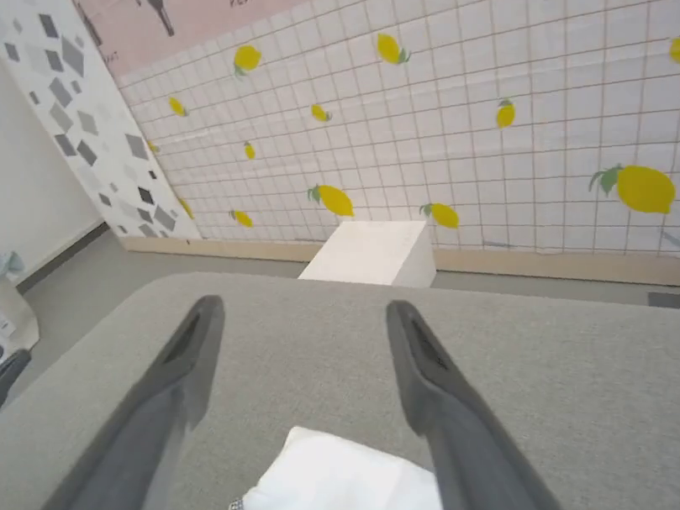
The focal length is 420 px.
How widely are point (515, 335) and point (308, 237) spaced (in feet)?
2.84

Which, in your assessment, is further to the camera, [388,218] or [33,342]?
[33,342]

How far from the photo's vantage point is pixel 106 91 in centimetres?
115.5

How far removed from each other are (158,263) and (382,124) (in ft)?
3.65

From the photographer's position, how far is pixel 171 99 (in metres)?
1.08

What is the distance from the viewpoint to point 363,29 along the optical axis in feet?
2.54

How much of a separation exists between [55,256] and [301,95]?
5.105 feet

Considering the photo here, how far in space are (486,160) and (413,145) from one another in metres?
0.14

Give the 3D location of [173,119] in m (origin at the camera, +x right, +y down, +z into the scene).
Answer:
(-0.465, -0.381, 1.117)

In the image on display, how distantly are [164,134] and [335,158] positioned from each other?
0.56 m

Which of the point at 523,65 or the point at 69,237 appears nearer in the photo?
the point at 523,65

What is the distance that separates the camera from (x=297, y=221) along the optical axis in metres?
1.15

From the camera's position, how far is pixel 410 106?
0.82 metres

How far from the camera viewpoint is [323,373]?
353 millimetres

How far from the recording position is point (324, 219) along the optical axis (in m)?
1.10

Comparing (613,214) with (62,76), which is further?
(62,76)

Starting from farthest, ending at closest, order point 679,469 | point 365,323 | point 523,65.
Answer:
point 523,65
point 365,323
point 679,469

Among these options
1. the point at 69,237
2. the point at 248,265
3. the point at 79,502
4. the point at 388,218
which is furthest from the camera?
the point at 69,237

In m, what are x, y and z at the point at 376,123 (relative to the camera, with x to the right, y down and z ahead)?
(0.075, -0.271, 0.877)

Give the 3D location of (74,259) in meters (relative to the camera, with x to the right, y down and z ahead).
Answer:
(-1.329, 0.019, 1.911)

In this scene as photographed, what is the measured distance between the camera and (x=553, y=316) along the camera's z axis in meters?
0.35

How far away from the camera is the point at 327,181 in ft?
3.36

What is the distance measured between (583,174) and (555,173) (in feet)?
0.14
